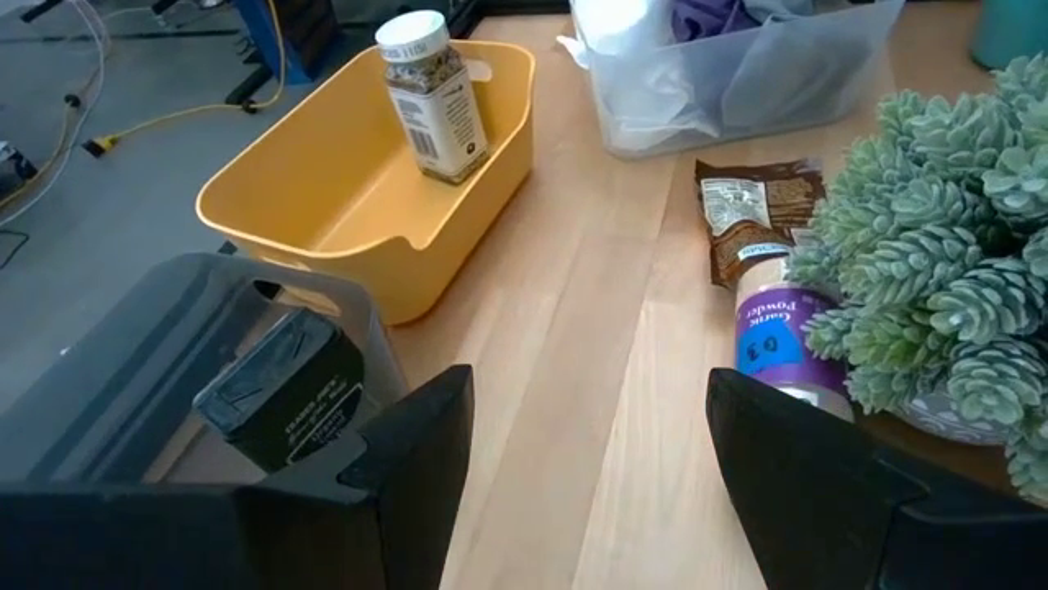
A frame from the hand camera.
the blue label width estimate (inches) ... 1.0
